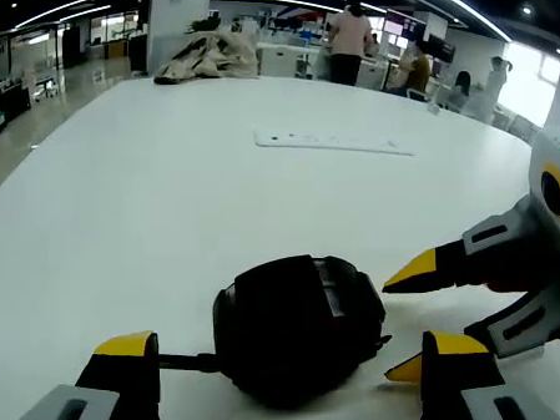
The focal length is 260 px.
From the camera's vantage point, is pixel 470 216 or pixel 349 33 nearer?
pixel 470 216

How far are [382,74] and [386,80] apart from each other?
0.100 m

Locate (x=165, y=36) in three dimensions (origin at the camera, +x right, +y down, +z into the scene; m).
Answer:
(-0.516, -0.742, 0.890)

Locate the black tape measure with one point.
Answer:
(296, 322)

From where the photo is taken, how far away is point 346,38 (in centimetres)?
243.9

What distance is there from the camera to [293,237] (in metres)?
0.248

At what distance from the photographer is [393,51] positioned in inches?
118.91

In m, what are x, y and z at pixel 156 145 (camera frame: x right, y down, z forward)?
(-0.192, -0.098, 0.369)

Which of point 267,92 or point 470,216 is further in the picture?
point 267,92

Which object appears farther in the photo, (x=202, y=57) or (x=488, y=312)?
(x=202, y=57)

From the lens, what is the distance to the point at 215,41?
0.927 meters

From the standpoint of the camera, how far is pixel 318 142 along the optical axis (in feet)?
1.412

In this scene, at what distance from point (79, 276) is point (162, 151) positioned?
0.739 feet

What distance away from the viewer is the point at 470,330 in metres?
0.113

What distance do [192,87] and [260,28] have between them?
5687 millimetres

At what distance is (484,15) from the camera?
307.0cm

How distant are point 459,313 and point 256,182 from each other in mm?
262

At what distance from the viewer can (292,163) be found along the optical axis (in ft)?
1.186
